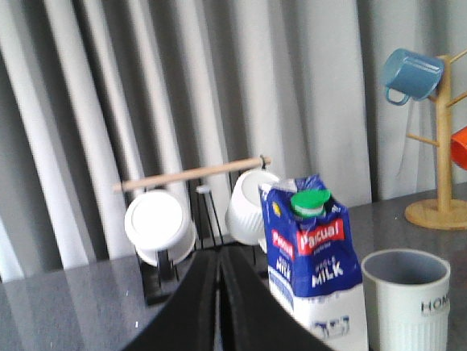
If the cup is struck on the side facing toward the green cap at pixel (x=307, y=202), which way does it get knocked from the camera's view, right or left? Right.
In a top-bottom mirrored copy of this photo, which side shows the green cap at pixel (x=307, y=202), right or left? Right.
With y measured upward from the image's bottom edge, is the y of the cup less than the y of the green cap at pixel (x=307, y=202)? Yes.
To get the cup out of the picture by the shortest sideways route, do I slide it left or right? Right.
